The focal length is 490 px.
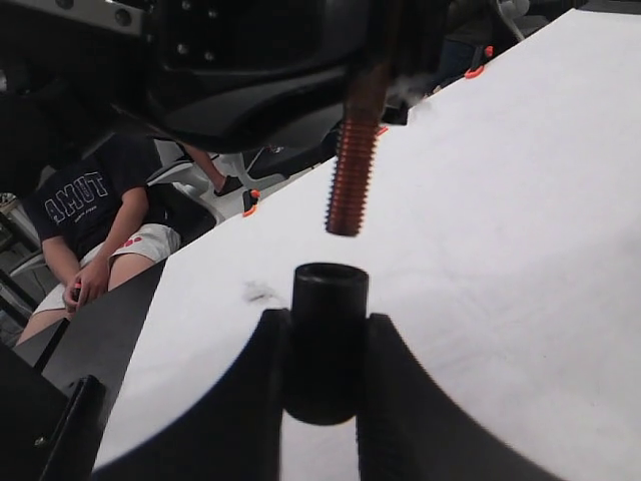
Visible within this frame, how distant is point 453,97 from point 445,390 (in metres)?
0.390

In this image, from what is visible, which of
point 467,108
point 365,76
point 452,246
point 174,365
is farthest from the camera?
point 467,108

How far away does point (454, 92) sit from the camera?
1.878 ft

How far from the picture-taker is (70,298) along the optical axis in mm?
1380

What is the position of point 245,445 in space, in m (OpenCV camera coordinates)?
(-0.011, 0.031, 0.069)

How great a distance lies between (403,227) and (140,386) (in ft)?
0.885

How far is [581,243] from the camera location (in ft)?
0.933

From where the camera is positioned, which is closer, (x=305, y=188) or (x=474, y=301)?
(x=474, y=301)

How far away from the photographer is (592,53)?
17.87 inches

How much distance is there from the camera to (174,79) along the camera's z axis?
0.113 metres

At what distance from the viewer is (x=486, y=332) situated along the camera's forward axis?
0.273m

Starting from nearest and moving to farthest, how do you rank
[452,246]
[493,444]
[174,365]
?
1. [493,444]
2. [452,246]
3. [174,365]

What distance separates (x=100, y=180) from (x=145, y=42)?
5.350 feet

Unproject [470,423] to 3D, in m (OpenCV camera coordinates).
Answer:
(0.023, 0.032, 0.078)

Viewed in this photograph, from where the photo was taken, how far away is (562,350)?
0.239m

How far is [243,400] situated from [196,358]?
0.368 metres

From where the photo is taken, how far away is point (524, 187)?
355 mm

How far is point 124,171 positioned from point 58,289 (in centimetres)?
45.7

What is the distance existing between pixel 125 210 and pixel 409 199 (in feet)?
4.340

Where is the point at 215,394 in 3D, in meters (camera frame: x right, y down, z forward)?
(-0.018, 0.029, 0.083)

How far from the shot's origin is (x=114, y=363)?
1.657ft

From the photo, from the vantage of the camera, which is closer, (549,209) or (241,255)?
(549,209)

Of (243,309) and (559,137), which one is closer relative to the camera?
(559,137)
